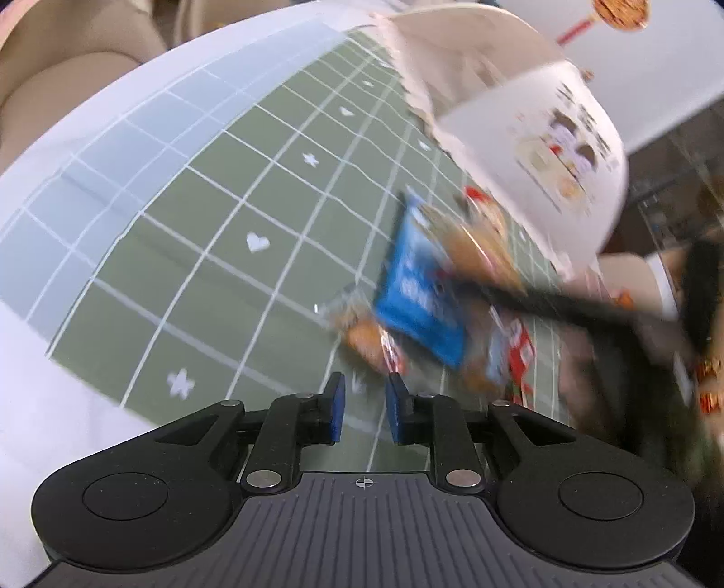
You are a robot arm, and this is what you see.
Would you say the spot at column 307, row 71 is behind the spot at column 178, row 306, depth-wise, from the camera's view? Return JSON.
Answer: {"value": true}
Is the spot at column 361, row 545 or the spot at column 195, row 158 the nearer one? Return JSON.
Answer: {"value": "spot at column 361, row 545"}
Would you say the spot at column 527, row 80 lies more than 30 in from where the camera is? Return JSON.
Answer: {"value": false}
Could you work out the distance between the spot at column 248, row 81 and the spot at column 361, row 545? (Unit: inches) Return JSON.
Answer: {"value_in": 12.9}
